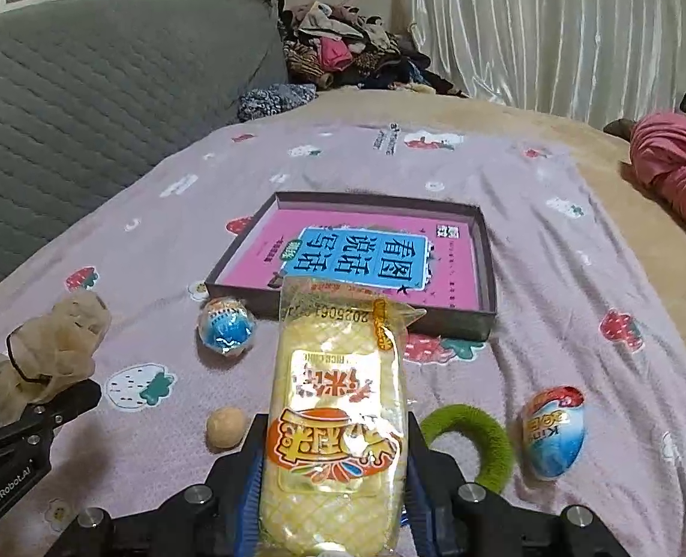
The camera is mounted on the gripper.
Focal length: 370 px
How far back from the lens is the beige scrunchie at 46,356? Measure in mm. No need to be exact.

142 mm

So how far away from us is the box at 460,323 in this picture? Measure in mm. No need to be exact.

339 mm

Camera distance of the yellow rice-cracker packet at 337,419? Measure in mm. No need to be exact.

94 mm

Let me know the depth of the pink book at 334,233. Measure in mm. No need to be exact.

503 mm

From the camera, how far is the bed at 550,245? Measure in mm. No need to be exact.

464 mm

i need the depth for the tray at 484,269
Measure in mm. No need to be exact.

411 mm

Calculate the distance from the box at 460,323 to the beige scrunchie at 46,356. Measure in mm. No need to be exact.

331 mm

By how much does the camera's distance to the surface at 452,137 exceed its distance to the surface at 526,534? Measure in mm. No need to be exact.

790 mm

